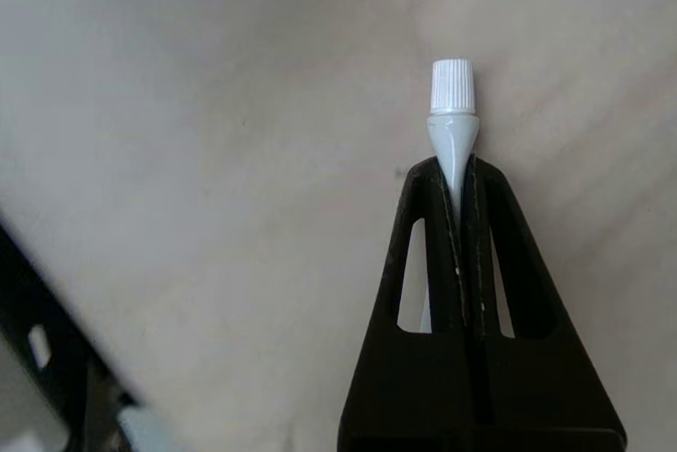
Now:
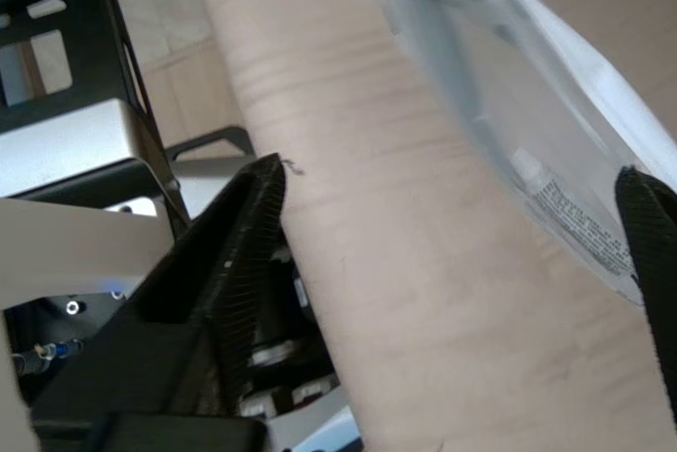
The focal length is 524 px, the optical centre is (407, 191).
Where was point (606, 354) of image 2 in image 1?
[588, 184]
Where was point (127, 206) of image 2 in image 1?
out of view
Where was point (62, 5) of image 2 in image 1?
out of view
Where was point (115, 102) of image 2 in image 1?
out of view
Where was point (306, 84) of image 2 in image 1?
out of view
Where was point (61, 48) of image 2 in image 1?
out of view
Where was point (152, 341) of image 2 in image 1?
on the gripper
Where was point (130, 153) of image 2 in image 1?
out of view
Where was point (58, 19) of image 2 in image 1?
out of view
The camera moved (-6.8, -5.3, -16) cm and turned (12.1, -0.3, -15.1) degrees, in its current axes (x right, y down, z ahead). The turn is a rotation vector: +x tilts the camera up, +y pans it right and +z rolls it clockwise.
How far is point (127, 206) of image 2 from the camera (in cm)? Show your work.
Match in image 1: out of view, so can't triangulate
Depth by eye ≈ 42.4 cm
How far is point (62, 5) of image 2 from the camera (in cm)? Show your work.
Match in image 1: out of view, so can't triangulate
Depth by eye ≈ 45.7 cm
